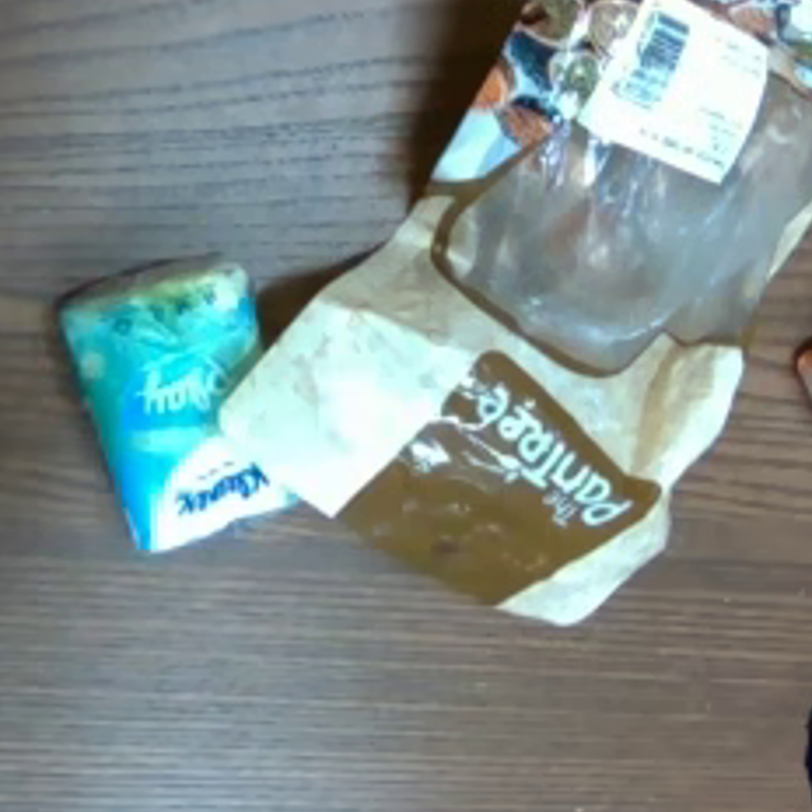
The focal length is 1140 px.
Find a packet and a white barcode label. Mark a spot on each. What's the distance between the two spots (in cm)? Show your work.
Packet: at (484, 400), depth: about 30.5 cm
White barcode label: at (670, 106), depth: about 29.5 cm
Offset in the image plane: about 9.0 cm
Depth offset = 30.5 - 29.5 = 1.0 cm
Total distance = sqrt(offset in the image plane^2 + depth offset^2) = sqrt(9.0^2 + 1.0^2) = 9.1 cm
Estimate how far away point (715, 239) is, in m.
0.321
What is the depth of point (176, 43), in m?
0.332
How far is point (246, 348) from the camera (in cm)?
31.6
